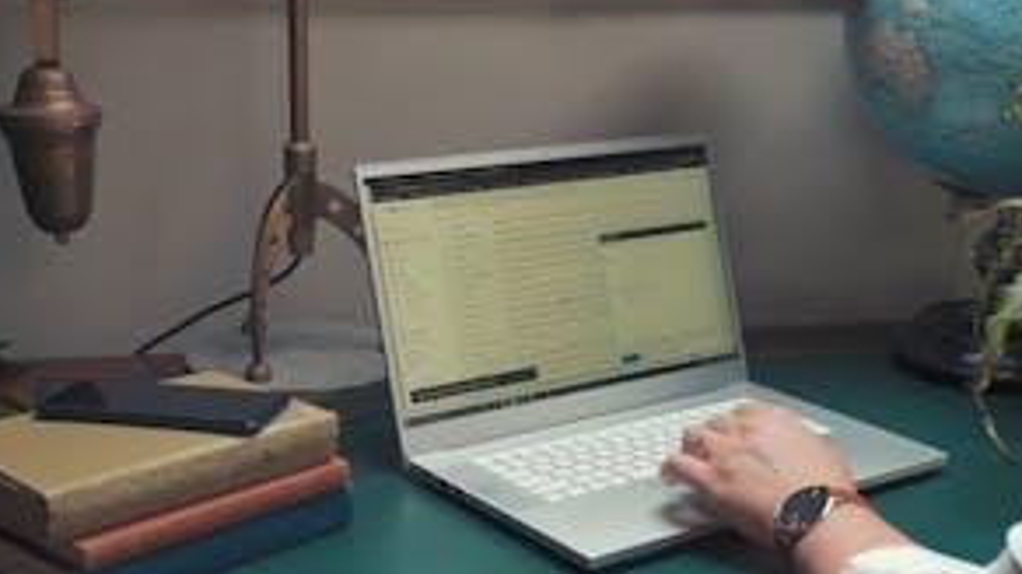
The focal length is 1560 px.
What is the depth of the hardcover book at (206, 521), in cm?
94.7
